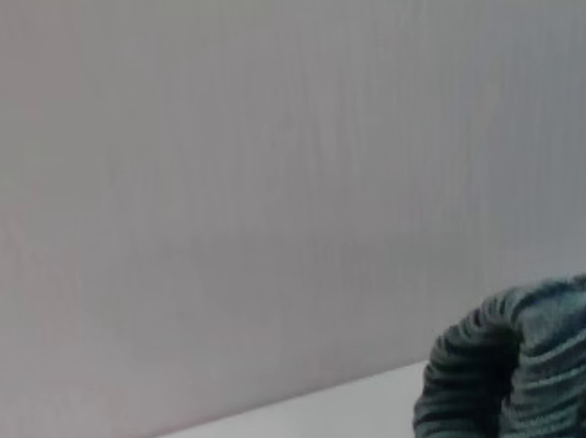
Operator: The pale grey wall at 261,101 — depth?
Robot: About 28.5 centimeters from the camera.
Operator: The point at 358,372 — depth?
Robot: About 36.7 centimeters from the camera.
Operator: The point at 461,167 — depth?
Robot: About 31.5 centimeters from the camera.
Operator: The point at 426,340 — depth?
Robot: About 36.4 centimeters from the camera.
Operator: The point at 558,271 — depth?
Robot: About 35.4 centimeters from the camera.
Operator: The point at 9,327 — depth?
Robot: About 32.1 centimeters from the camera.
